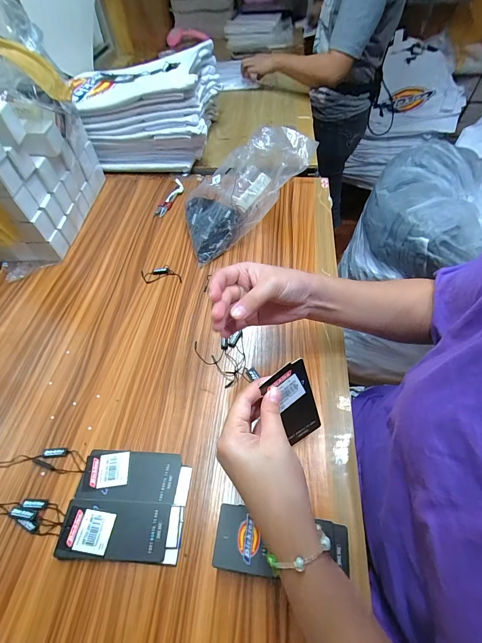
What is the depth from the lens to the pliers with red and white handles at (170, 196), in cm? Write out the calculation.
Opposite edges: (181, 182), (159, 217)
Real size across the view: about 9.0 cm
Size in the image = sqrt((181 - 159)^2 + (217 - 182)^2) = 41 px
Focal length: about 290 px
Depth = focal length * real size / size in the image = 290 * 9.0 / 41 = 63.7 cm
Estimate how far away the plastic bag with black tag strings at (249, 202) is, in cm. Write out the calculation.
Opposite edges: (196, 259), (315, 141)
Real size across the view: about 30.0 cm
Size in the image = sqrt((315 - 196)^2 + (259 - 141)^2) = 168 px
Depth = focal length * real size / size in the image = 290 * 30.0 / 168 = 51.8 cm
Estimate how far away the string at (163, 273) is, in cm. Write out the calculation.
Opposite edges: (141, 276), (179, 274)
Real size across the view: about 6.7 cm
Size in the image = sqrt((179 - 141)^2 + (276 - 274)^2) = 38 px
Depth = focal length * real size / size in the image = 290 * 6.7 / 38 = 51.1 cm
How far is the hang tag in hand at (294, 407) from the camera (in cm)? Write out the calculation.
Opposite edges: (279, 369), (315, 431)
Real size across the view: about 7.2 cm
Size in the image = sqrt((315 - 279)^2 + (431 - 369)^2) = 72 px
Depth = focal length * real size / size in the image = 290 * 7.2 / 72 = 29.0 cm
